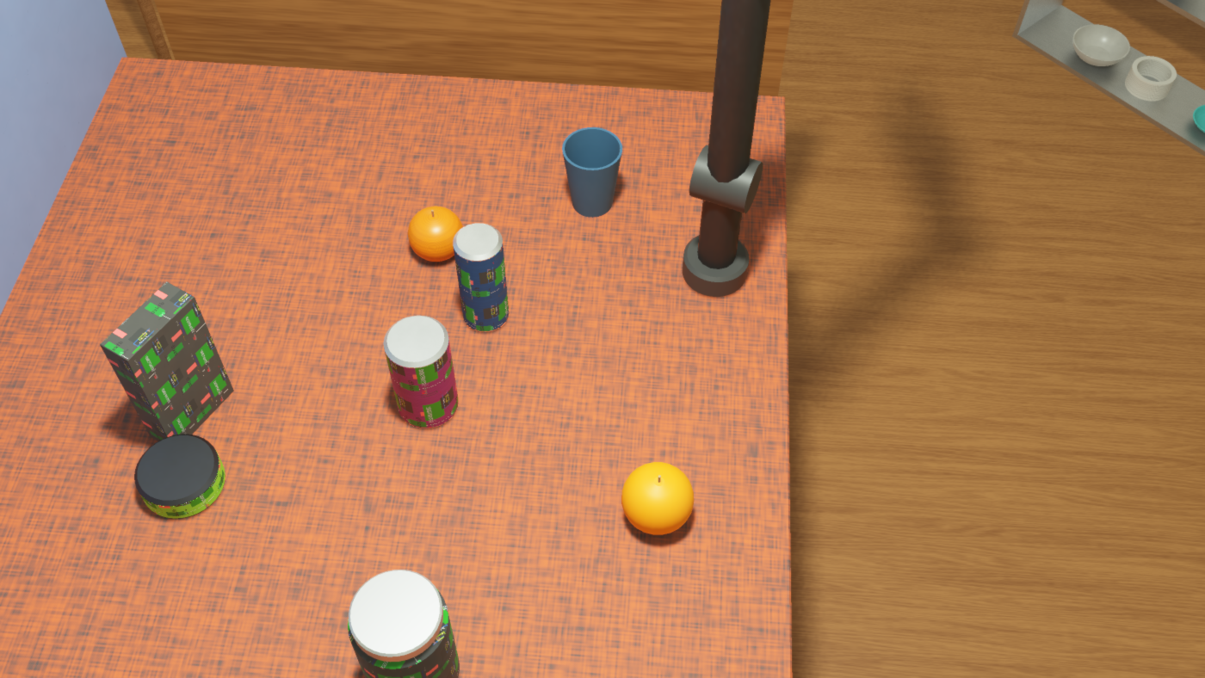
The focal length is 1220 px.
- distance camera the cup at (596,181)
(1) 2.83 metres
(2) 1.44 metres
(3) 0.73 metres
- 2
- In this picture, how far from the camera is the can at (422,371)?
(1) 1.87 metres
(2) 0.81 metres
(3) 1.23 metres
- 3
- Say the depth of the box at (169,364).
(1) 2.60 metres
(2) 1.22 metres
- 2
